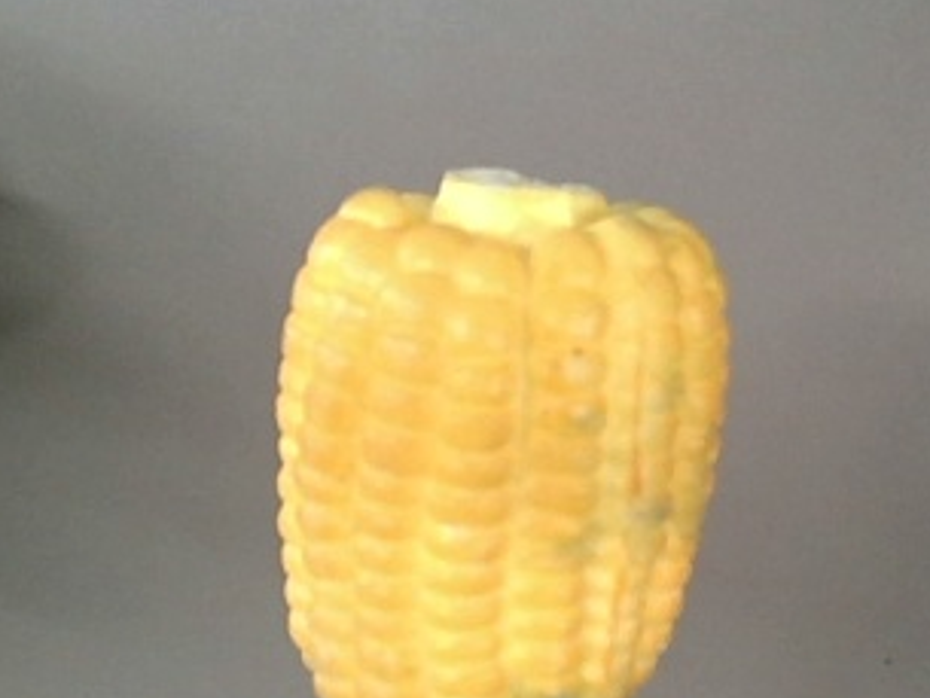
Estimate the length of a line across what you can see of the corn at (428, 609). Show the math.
Real size ~ 4.2 cm
Opposite edges: (291, 609), (678, 609)
Size in the image = 678 - 291 = 387 px
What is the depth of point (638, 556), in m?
0.122
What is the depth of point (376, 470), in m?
0.116
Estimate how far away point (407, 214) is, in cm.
12.2
